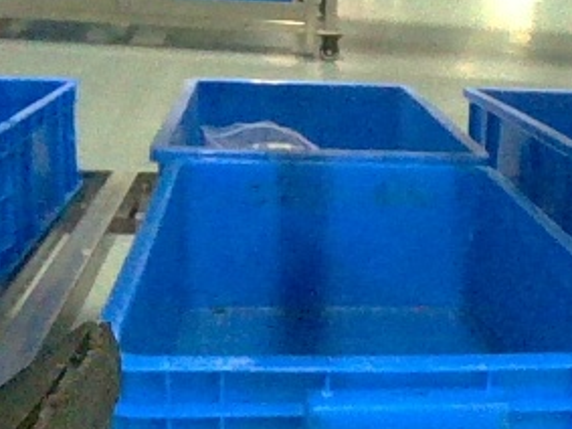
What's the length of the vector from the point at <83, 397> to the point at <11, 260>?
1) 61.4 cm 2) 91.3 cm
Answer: 2
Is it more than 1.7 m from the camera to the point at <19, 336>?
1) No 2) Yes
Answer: 1
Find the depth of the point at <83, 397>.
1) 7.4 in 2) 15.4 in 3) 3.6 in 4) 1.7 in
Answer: 3
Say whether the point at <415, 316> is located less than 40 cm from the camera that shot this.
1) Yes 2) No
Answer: 2
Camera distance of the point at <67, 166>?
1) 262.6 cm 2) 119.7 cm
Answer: 2
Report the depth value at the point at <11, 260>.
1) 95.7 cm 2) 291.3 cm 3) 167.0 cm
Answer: 1
